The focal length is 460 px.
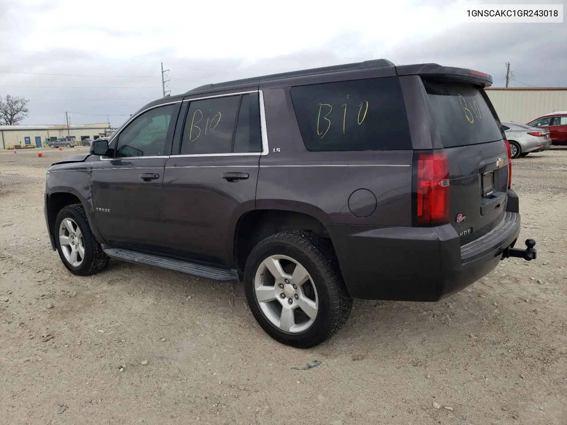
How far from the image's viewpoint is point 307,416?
8.41ft

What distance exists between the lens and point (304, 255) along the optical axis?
3086mm

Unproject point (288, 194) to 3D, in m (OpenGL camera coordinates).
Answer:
(0.03, 0.12, -3.14)

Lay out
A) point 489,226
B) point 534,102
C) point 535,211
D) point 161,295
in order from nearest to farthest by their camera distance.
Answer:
point 489,226, point 161,295, point 535,211, point 534,102

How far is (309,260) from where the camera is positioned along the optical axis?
307 centimetres

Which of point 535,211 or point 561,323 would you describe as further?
point 535,211

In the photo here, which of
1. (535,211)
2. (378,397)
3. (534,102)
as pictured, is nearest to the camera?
(378,397)

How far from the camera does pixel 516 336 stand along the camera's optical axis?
337 cm

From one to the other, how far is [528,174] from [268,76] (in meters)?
10.3

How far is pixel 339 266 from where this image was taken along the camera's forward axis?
3.04 metres

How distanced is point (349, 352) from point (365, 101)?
1.74 m

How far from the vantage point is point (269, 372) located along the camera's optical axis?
303cm

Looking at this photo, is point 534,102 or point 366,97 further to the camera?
point 534,102

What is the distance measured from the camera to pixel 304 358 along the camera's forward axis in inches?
126

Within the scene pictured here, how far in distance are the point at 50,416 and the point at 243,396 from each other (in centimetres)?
109

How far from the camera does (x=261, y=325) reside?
11.3 ft

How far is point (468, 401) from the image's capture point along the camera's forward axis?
2639mm

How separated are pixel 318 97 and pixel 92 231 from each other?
2.85 meters

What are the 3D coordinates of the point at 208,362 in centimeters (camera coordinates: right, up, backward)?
(-51, -103, -315)

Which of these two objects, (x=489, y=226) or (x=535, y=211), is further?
(x=535, y=211)

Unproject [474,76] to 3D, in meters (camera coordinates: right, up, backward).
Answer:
(1.32, 0.94, -3.16)

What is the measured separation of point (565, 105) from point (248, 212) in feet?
106

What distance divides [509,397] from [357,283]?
108 centimetres
